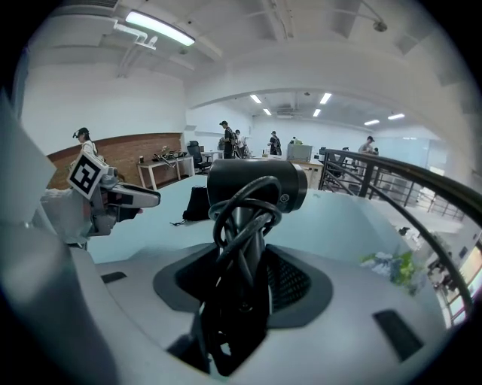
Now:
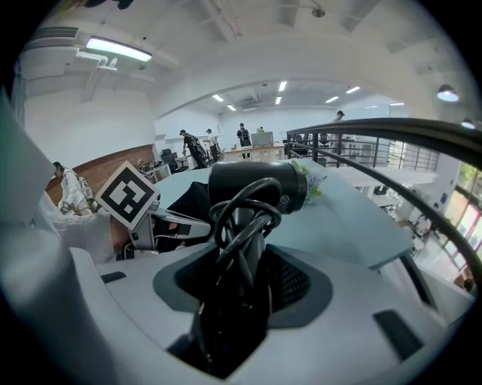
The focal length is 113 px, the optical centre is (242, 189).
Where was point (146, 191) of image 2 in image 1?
moved
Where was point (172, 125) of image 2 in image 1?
[205, 118]
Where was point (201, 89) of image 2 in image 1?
[240, 86]
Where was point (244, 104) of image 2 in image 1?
[280, 110]
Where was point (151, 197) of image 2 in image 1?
moved
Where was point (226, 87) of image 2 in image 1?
[267, 89]
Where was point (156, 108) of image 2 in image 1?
[191, 98]
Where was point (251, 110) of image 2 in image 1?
[286, 117]
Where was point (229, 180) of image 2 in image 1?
moved
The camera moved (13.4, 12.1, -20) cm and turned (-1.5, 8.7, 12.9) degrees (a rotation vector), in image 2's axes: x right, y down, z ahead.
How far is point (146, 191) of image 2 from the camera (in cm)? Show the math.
In image 1: it moved, so can't triangulate
Depth ~ 12.3 cm
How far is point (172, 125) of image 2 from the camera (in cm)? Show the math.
In image 1: (205, 118)
Lens distortion: too large to triangulate
Depth ~ 344.1 cm
